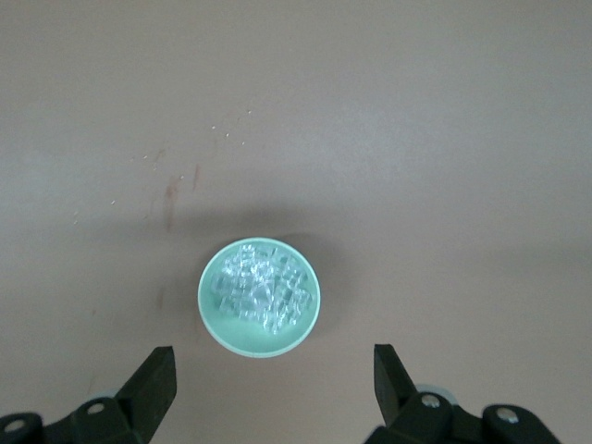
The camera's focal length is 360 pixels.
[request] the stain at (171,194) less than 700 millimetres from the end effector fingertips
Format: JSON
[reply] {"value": true}
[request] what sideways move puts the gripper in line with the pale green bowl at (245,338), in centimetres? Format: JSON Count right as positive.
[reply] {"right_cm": -4.9}
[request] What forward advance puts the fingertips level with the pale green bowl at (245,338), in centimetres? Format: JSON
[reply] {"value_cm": 25.0}
